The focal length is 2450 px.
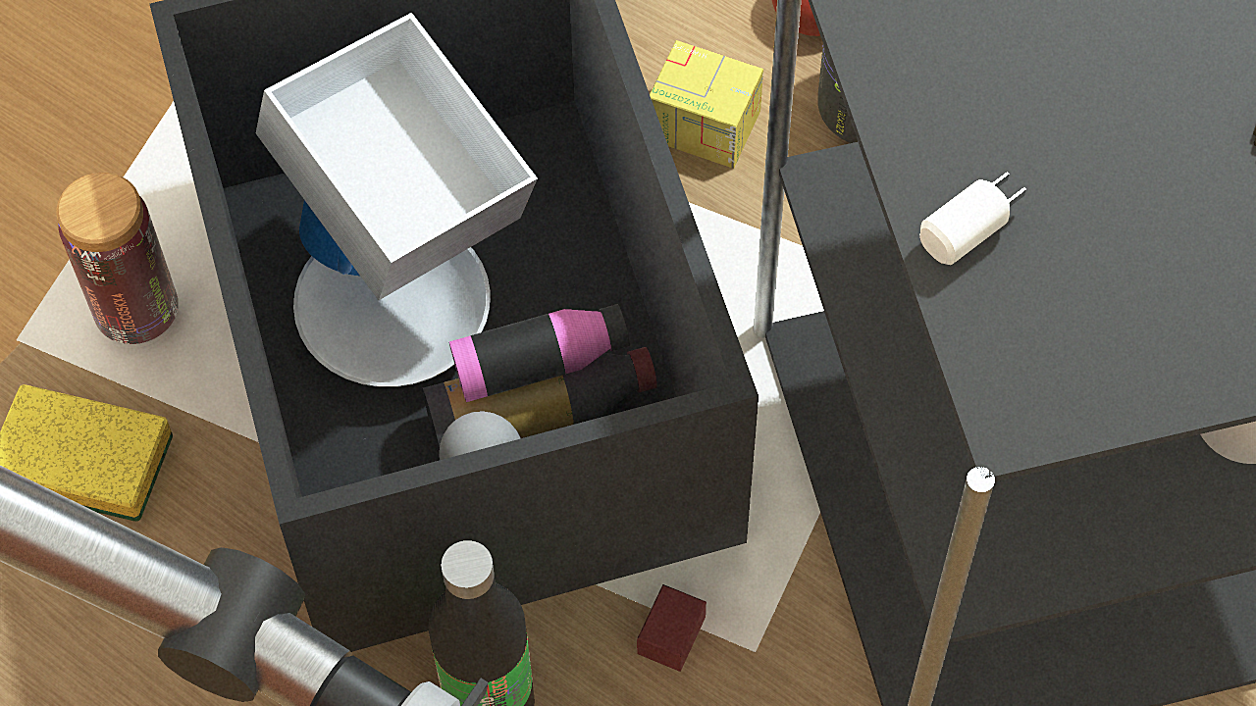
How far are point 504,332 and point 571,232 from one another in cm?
17.2

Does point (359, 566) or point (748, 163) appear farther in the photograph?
point (748, 163)

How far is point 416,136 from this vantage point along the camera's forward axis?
167.8 centimetres

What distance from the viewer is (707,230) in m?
1.814

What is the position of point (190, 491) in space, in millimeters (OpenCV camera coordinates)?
(-306, 97, 1716)

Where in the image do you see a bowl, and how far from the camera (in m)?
(392, 324), 1.770 m

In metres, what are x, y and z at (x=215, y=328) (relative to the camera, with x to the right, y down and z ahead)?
(-0.299, -0.017, 1.778)

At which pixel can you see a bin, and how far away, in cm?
(394, 155), 166.9 cm

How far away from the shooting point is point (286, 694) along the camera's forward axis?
1451 millimetres

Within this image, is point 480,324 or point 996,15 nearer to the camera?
point 996,15

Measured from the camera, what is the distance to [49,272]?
8.967 ft

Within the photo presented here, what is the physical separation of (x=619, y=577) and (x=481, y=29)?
40.4 centimetres

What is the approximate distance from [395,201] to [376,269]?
0.238ft

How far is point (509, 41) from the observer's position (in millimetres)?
1777

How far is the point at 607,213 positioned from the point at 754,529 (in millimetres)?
275

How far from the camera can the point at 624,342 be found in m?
1.673

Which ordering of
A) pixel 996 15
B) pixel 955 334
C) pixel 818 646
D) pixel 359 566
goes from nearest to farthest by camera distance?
1. pixel 955 334
2. pixel 996 15
3. pixel 359 566
4. pixel 818 646

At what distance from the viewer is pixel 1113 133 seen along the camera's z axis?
4.342ft

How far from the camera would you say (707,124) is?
5.910 ft
